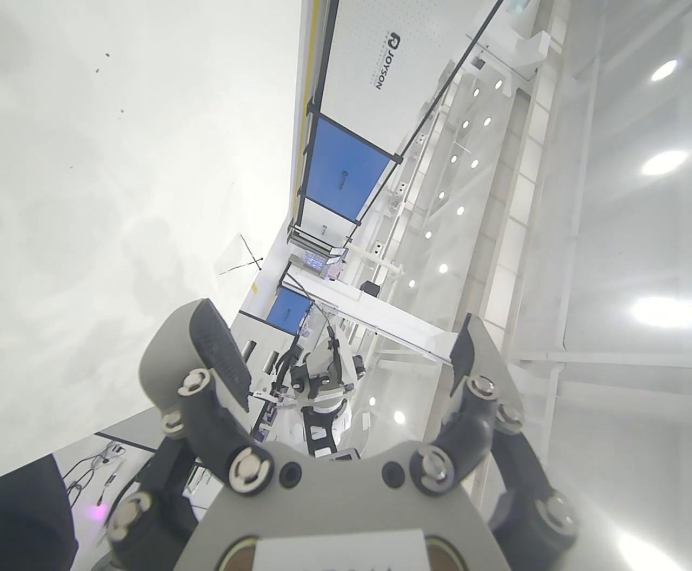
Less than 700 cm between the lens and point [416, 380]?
yes

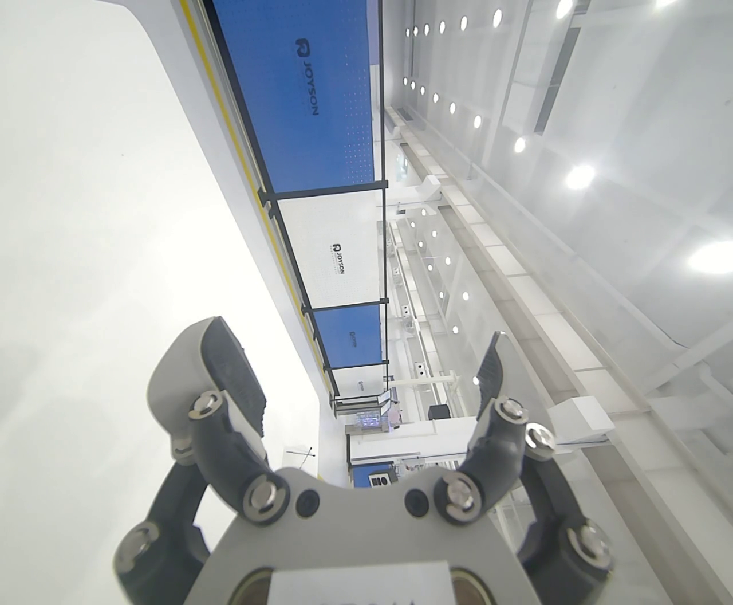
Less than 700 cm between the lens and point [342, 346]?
yes

